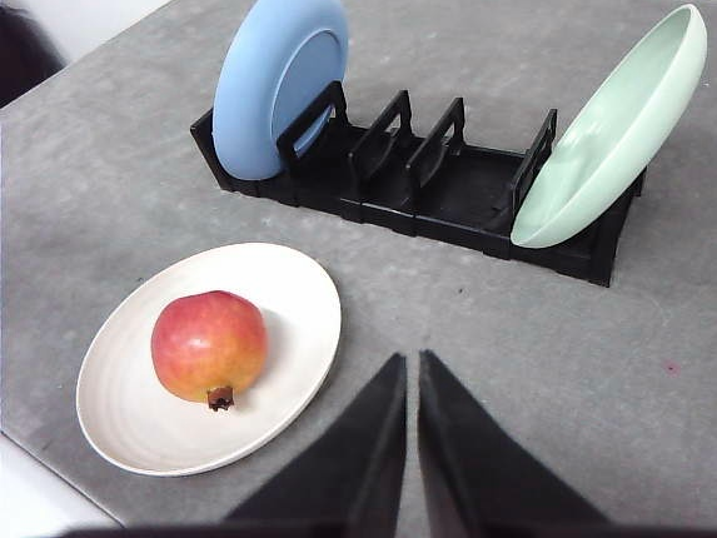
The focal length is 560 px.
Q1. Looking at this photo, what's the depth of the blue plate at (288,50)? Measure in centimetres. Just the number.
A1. 46.6

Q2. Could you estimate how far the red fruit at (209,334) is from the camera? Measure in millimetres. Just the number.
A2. 382

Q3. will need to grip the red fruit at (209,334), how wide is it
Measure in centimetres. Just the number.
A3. 7.7

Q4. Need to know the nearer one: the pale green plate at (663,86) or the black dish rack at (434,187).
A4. pale green plate

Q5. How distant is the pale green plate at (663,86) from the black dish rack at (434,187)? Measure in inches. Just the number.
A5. 9.8

